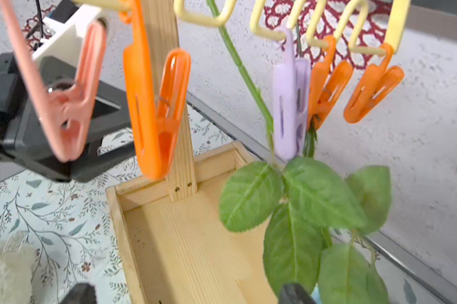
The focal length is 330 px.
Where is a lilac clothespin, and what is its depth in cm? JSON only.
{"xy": [290, 73], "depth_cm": 20.6}
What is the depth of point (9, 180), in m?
0.635
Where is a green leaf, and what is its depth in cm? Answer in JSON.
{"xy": [250, 194], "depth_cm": 23.3}
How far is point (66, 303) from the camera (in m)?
0.083
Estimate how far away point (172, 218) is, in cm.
52.2
